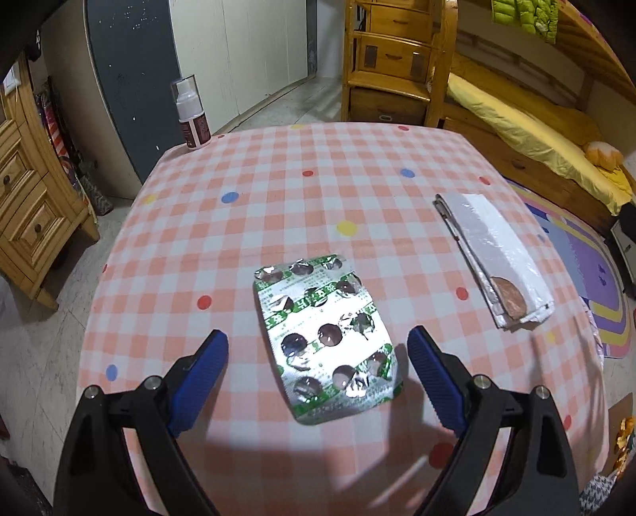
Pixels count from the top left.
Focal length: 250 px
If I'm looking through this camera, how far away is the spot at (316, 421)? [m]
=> 0.097
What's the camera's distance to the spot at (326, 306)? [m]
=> 0.120
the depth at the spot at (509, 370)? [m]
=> 0.103
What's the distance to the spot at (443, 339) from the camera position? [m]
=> 0.119
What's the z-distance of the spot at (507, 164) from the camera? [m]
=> 0.885
